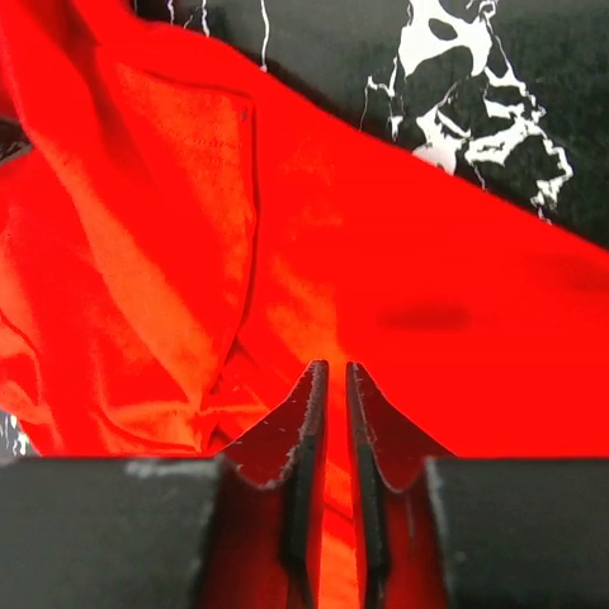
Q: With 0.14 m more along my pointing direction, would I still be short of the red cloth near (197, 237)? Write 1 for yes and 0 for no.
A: 0
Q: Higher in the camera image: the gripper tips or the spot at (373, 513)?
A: the gripper tips
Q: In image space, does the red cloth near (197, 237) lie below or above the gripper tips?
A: above
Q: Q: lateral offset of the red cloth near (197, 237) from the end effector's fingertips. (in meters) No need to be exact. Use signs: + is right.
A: -0.05
